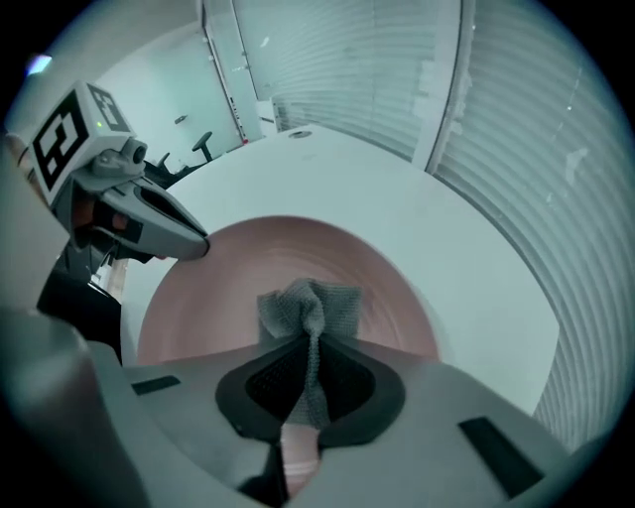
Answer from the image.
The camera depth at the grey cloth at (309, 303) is 11.0 centimetres.
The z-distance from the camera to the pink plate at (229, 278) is 14.2 centimetres.
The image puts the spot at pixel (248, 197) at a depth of 22.6 centimetres.
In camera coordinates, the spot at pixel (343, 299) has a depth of 11.6 centimetres.
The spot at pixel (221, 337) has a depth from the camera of 12.0 centimetres.
